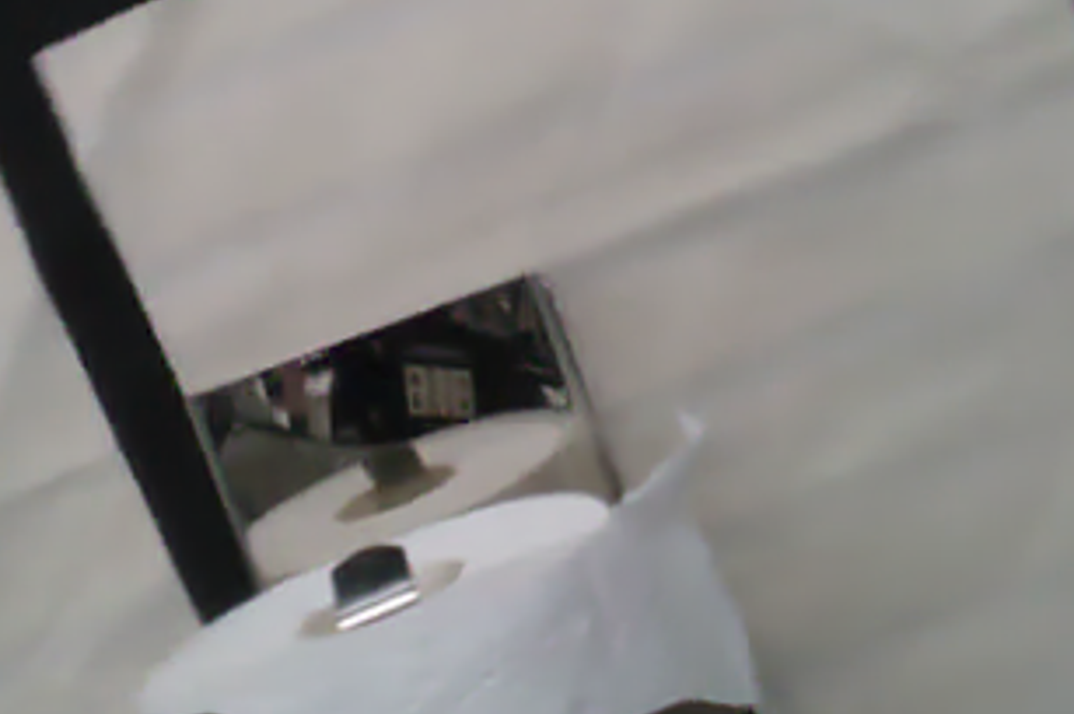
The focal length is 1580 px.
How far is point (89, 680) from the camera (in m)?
0.419
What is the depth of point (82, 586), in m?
0.416
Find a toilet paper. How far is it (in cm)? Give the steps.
Pixel: (512, 456)
Edge pixels: (249, 535), (590, 442)
Apparent size = √((590 - 249)² + (535 - 442)²) = 353 px
True size ≈ 9.1 cm
Distance from the camera = focal length × true size / apparent size = 1580 × 9.1 / 353 = 40.7 cm
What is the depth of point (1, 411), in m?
0.412
